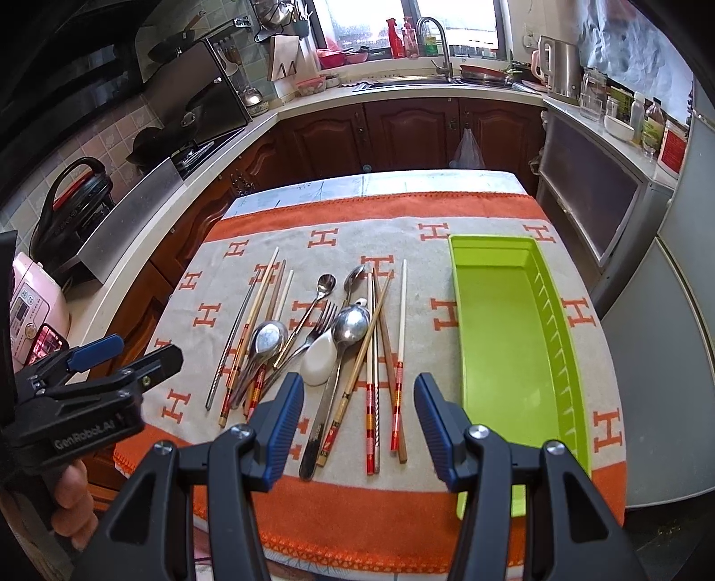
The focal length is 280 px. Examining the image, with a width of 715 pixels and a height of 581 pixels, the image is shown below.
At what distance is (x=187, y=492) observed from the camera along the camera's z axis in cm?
6.0

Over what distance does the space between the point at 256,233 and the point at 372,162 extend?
0.768m

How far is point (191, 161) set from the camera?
0.666m

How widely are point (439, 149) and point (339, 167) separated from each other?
0.431 metres

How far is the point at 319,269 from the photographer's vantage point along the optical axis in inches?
15.11

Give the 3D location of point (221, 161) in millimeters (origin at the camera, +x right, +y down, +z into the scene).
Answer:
(-384, -407, 615)

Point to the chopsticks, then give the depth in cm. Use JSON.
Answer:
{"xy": [401, 340], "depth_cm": 28.8}

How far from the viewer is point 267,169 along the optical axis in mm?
883

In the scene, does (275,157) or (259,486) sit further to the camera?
(275,157)

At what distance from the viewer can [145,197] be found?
0.437 meters

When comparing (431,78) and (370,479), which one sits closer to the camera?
(370,479)

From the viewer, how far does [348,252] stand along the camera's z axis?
0.394m

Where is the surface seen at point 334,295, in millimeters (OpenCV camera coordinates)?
(-32, -15, 350)

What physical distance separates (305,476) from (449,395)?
160 mm

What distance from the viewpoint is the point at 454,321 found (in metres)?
0.295

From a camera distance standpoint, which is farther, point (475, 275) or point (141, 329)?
point (141, 329)

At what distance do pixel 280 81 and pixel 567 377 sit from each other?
144.4cm

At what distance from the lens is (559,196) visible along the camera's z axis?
727mm
